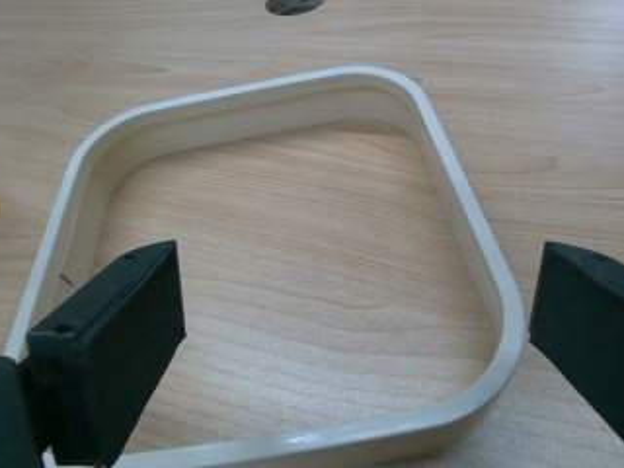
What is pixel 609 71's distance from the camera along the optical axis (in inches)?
9.28

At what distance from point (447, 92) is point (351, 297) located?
0.466 ft

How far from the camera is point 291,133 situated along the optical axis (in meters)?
0.241

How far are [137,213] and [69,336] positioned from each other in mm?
169

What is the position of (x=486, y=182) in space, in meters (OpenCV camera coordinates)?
(0.084, -0.025, 0.201)

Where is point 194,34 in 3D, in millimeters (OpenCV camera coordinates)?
(-91, -154, 326)

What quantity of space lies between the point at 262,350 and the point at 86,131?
0.643ft

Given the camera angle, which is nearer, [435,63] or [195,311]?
[195,311]

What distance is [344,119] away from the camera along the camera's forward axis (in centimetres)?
24.1

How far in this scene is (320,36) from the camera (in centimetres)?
29.9

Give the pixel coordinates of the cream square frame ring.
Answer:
[451,184]

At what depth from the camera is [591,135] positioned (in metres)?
0.209

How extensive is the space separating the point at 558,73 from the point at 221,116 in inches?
7.62

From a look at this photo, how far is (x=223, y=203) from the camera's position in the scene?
8.47 inches

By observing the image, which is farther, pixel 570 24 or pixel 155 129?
pixel 570 24

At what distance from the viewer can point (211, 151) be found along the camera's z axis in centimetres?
24.1

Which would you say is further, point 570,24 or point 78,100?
point 78,100

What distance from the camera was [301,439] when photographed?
114 millimetres
